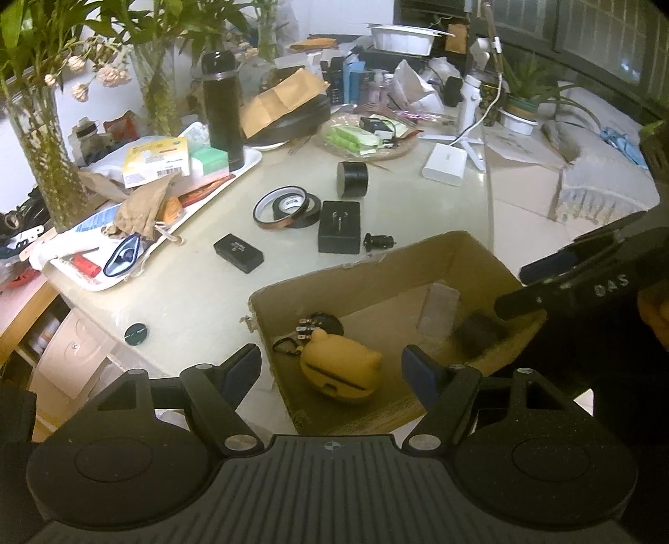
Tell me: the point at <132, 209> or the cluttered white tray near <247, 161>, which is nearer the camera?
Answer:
the point at <132, 209>
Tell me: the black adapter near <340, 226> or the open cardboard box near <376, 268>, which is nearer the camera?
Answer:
the open cardboard box
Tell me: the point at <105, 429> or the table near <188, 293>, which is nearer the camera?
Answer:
the point at <105, 429>
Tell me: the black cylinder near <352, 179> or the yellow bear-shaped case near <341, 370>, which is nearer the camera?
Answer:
the yellow bear-shaped case
